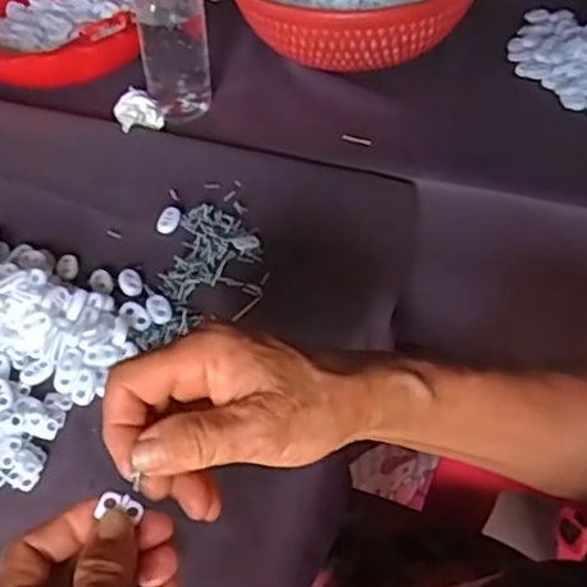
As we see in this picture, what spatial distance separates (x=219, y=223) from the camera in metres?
0.567

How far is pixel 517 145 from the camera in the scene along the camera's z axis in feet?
2.089

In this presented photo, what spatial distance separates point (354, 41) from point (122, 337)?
34.1cm

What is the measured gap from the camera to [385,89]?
70.8cm

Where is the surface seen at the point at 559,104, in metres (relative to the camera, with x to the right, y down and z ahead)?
(0.228, -0.164, 0.673)

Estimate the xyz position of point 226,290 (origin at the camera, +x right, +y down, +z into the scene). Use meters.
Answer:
(-0.047, -0.003, 0.528)

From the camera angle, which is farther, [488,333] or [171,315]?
[488,333]

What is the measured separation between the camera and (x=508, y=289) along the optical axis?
681 mm

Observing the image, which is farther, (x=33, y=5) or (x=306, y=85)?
(x=33, y=5)

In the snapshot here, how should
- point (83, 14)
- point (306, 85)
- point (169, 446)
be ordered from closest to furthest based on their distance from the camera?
point (169, 446), point (306, 85), point (83, 14)

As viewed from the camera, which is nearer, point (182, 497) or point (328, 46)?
point (182, 497)

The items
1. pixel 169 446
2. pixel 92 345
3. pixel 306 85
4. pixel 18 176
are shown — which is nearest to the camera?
pixel 169 446

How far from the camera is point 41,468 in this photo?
433 mm

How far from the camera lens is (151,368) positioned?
31.2 cm

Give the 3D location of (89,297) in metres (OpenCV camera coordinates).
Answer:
(-0.137, 0.003, 0.503)

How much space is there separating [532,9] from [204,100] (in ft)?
1.137

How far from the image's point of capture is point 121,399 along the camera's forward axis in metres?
0.312

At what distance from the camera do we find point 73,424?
0.455 meters

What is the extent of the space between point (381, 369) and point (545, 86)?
1.499 ft

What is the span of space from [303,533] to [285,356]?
0.595 feet

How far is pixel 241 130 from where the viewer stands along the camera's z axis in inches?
26.02

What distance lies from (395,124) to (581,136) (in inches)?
5.90

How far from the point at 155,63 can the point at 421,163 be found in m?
0.265
